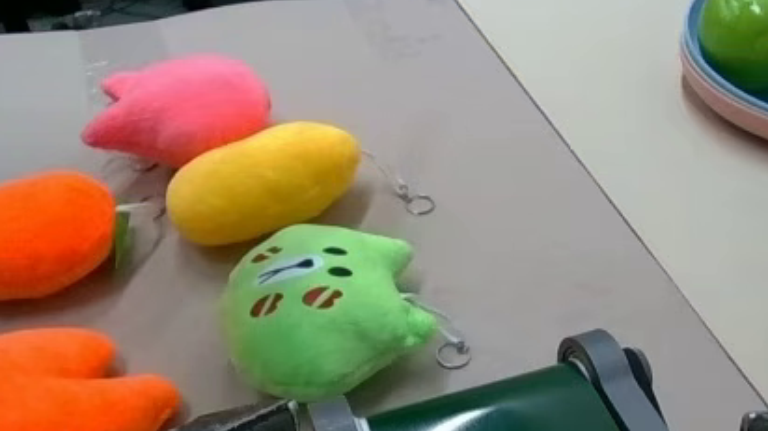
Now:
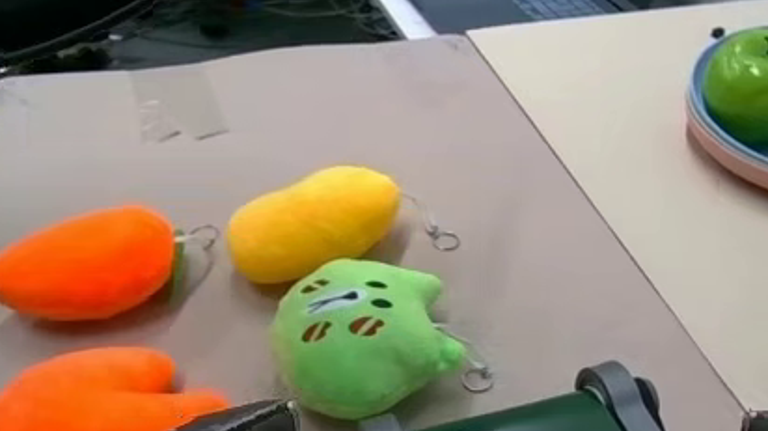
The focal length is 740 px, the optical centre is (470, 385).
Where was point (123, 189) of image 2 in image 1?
[67, 156]
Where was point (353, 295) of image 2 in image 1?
[308, 263]
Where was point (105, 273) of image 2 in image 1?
[35, 246]
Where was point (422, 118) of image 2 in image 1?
[394, 73]
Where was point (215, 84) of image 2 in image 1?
[170, 43]
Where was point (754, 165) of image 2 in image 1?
[756, 114]
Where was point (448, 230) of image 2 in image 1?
[421, 192]
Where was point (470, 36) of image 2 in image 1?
out of view
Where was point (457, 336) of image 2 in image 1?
[428, 307]
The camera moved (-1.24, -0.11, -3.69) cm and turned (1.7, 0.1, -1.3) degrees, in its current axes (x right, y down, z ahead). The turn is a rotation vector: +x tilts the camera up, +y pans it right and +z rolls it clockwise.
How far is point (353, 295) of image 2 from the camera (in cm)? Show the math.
Match in image 1: (308, 263)
Lens distortion: small
Without the rotation = (308, 263) rotated by (-1.7, -0.1, 1.3) degrees = (310, 282)
Parallax in x = 310 - 353 = -43 px
Pixels from centre = 310 - 470 = -160 px
Depth = (focal length * move right - pixels from centre * move ahead) / parallax = (740 * (-1.24) - (-160) * (-3.69)) / (-43) = (-917.6 - 590.4) / (-43) = -1508 / (-43) = 35.1 cm
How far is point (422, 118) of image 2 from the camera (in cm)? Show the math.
Match in image 1: (394, 73)
Lens distortion: small
Without the rotation = (394, 73) rotated by (-1.7, -0.1, 1.3) degrees = (400, 97)
Parallax in x = 400 - 422 = -22 px
Pixels from centre = 400 - 470 = -70 px
Depth = (focal length * move right - pixels from centre * move ahead) / parallax = (740 * (-1.24) - (-70) * (-3.69)) / (-22) = (-917.6 - 258.3) / (-22) = -1175.9 / (-22) = 53.5 cm
